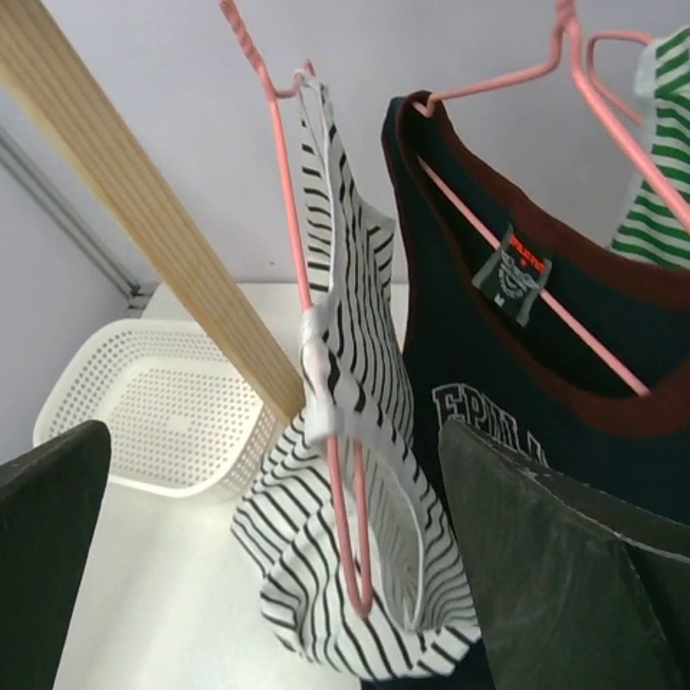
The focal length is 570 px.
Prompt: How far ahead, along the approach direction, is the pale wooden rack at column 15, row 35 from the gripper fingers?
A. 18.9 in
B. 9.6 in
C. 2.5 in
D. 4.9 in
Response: B. 9.6 in

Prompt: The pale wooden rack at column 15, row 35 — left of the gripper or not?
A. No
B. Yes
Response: B. Yes

